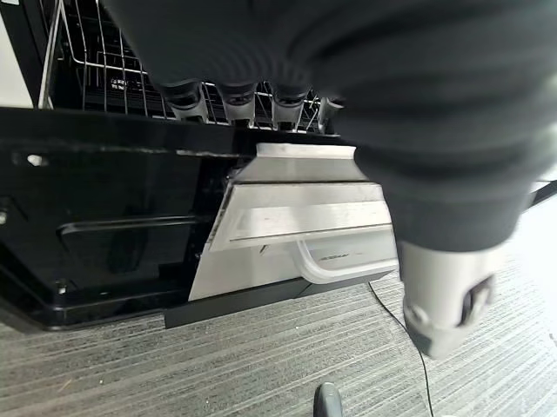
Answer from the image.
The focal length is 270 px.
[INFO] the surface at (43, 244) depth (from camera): 129 millimeters
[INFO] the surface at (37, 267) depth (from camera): 143 millimeters
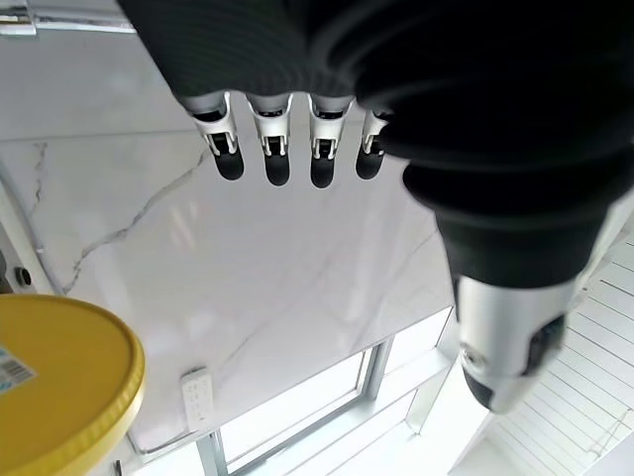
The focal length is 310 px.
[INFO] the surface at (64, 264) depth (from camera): 522 millimeters
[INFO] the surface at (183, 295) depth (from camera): 675 millimeters
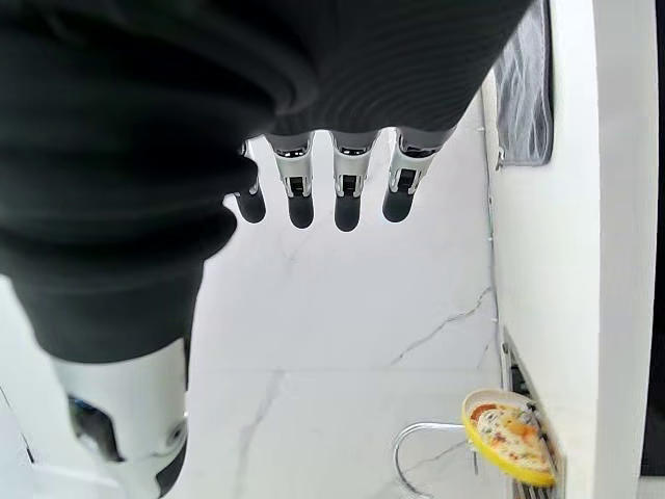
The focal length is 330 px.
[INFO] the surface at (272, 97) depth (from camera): 67 millimeters
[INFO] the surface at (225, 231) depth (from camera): 71 millimeters
